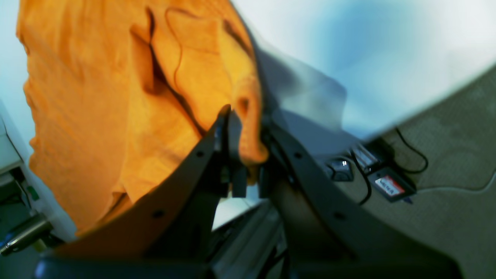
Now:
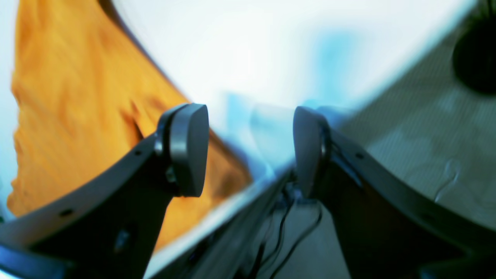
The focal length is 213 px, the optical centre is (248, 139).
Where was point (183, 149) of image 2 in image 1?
moved
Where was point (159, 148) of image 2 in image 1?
on the gripper
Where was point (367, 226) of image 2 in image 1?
on the gripper
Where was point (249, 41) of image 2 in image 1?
out of view
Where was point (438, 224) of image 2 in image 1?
on the gripper
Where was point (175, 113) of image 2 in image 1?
on the gripper
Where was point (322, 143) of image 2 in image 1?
on the gripper
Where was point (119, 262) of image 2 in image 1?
on the gripper
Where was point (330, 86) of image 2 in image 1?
out of view
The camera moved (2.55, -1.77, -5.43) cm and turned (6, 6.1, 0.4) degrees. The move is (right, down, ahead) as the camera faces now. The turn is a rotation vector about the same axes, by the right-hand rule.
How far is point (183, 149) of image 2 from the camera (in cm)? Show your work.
In image 1: it moved, so can't triangulate
Depth by eye ≈ 8.1 cm
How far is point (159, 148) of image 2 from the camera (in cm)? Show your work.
In image 1: it moves with the camera, so can't triangulate
Depth by eye ≈ 8.0 cm
